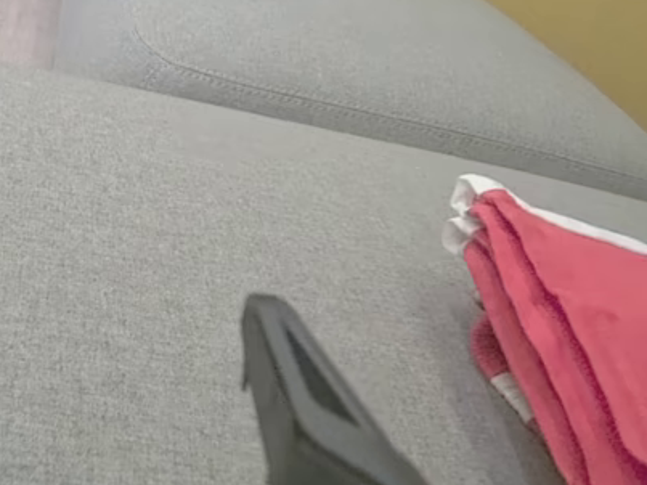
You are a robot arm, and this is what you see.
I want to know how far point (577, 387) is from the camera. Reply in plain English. The depth of point (577, 387) is 10.1 in.
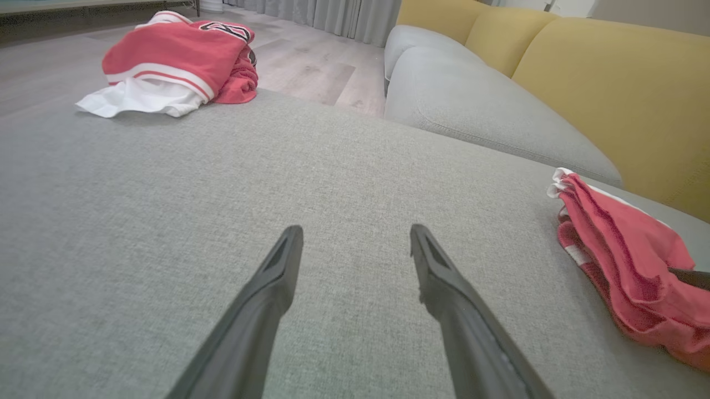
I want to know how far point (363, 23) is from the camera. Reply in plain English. The depth of point (363, 23) is 122.8 in.
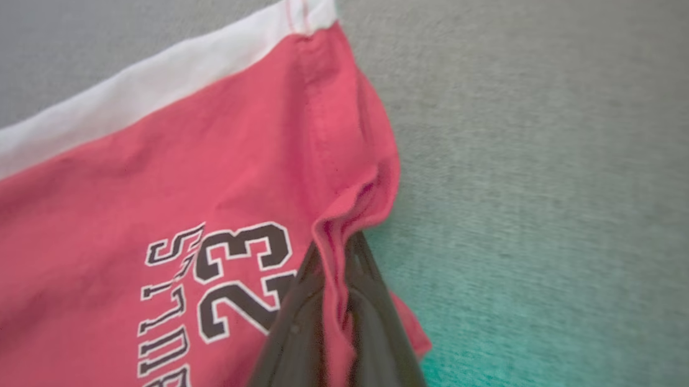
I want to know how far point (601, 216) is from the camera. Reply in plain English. The depth of point (601, 216) is 4.0 in.
